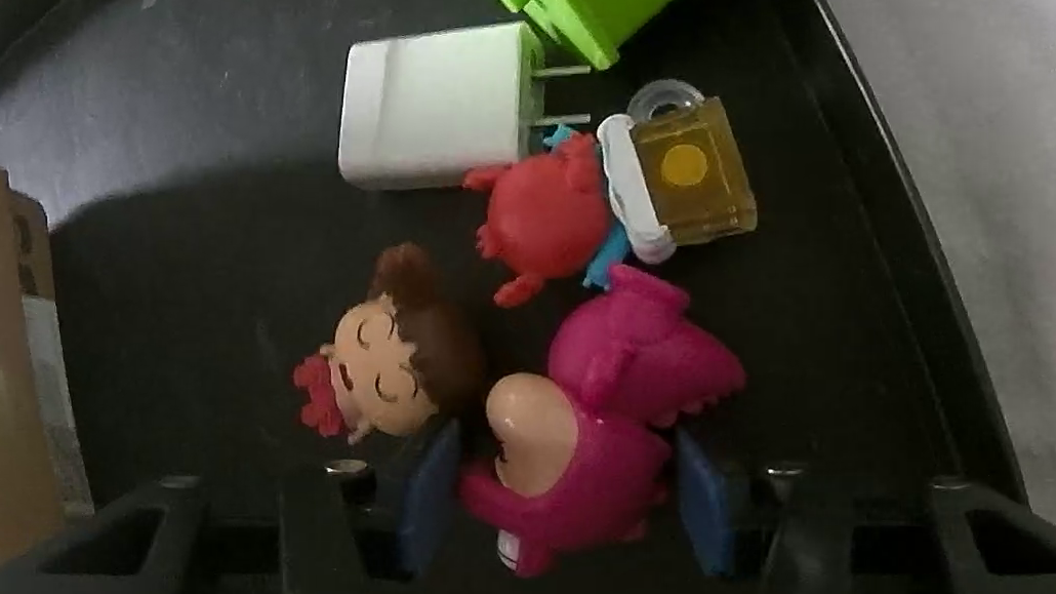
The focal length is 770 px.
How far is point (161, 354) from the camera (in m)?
0.204
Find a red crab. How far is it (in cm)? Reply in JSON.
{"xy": [547, 224], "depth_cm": 15.8}
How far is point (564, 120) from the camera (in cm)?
17.3
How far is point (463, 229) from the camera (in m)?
0.183
